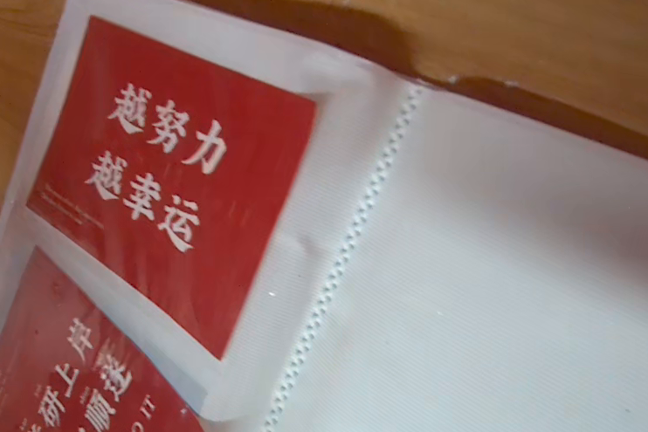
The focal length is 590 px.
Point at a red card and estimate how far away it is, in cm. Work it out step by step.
Location: (178, 143)
Edges: (123, 278), (206, 61)
Size in pixels = √((206 - 123)² + (278 - 61)²) = 232 px
True size ≈ 9.4 cm
Depth = focal length × true size / size in pixels = 590 × 9.4 / 232 = 23.9 cm
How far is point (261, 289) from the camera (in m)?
0.220
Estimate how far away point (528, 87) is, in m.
0.185
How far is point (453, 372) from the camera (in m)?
0.186
